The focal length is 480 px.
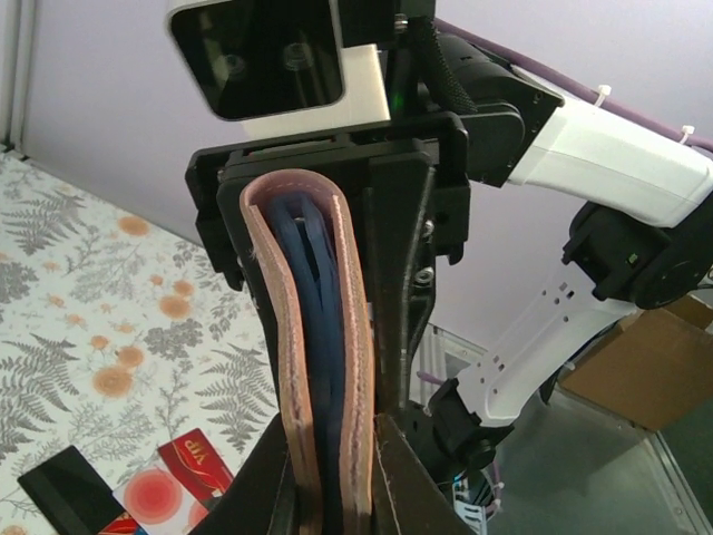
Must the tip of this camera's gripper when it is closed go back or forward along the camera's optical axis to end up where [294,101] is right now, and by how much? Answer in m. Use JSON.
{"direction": "forward", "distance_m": 0.055}

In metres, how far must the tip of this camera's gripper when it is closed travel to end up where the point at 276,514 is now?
0.03

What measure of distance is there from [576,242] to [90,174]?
0.75 metres

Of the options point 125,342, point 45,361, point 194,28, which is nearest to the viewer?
point 194,28

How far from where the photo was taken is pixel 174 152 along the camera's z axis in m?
0.76

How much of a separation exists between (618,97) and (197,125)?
604 mm

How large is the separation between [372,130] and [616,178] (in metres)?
0.23

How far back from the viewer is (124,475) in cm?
44.9

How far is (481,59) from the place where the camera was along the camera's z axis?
0.828 ft

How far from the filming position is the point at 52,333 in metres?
0.52

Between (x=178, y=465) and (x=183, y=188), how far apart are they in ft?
1.55

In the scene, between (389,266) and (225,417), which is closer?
(389,266)

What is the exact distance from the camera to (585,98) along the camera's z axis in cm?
33.0

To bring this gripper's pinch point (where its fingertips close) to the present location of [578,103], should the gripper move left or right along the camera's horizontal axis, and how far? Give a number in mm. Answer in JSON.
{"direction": "right", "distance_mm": 130}

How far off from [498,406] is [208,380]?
1.098ft

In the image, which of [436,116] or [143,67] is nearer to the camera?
[436,116]

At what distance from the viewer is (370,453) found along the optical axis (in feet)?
0.25

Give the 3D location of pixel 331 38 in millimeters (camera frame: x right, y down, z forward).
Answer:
(-7, -65, 136)

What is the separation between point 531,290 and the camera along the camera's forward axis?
0.85 meters

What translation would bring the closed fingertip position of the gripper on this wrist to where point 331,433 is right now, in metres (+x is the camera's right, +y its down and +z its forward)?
(0.000, -0.006, -0.013)

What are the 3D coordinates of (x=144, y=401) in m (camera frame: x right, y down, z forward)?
(-0.235, 0.148, 0.517)

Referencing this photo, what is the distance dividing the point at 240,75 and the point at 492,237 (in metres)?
0.71

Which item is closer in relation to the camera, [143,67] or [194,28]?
[194,28]

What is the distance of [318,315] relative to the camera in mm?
90

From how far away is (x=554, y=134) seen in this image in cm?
27.7

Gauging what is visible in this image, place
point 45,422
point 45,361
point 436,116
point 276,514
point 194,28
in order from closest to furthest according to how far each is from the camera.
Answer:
point 276,514
point 194,28
point 436,116
point 45,422
point 45,361

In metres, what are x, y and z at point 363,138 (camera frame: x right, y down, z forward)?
(0.002, -0.043, 0.164)
